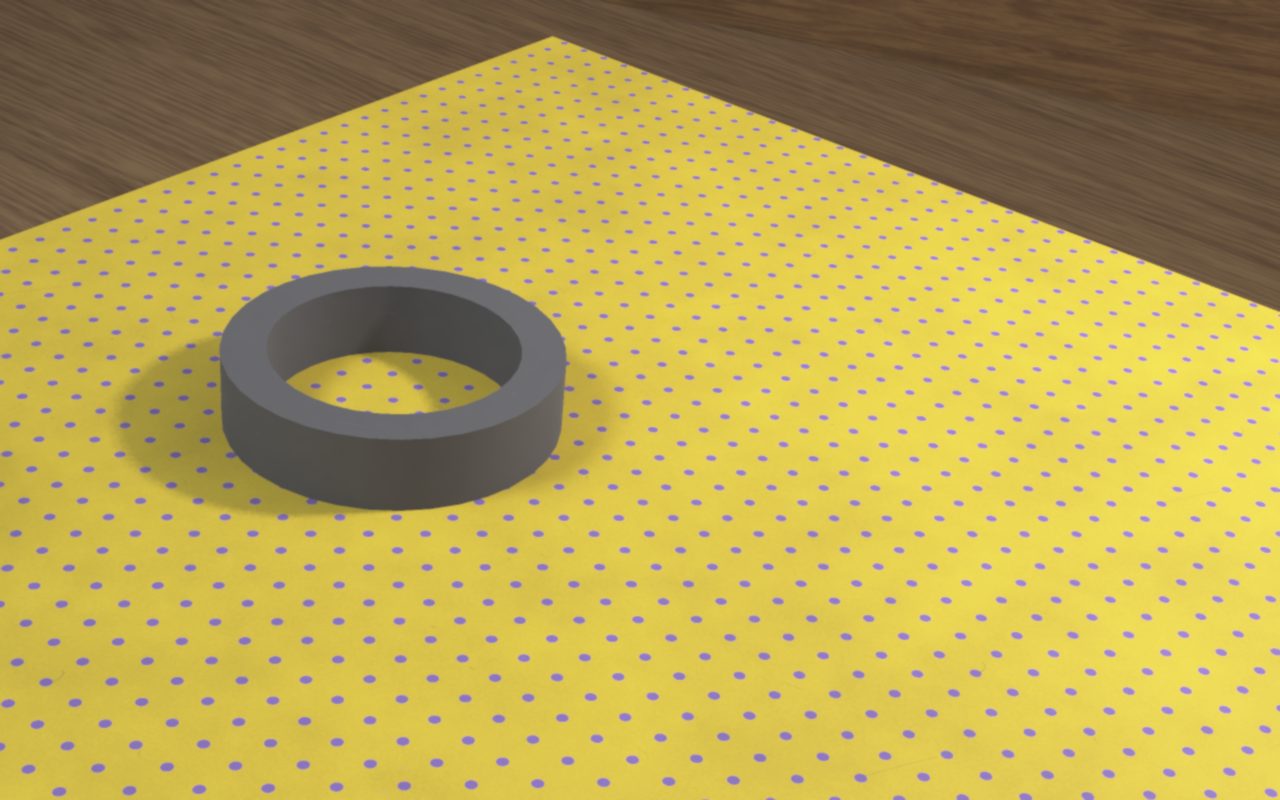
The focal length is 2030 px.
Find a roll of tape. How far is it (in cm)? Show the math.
Pixel: (382, 444)
Endpoints: (221, 388), (564, 388)
Span in pixels = 564 - 221 = 343 px
True span ≈ 9.9 cm
Depth = focal length × true span / span in pixels = 2030 × 9.9 / 343 = 58.6 cm
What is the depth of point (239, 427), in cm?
58.6
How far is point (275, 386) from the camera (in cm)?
58.2
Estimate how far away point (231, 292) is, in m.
0.68
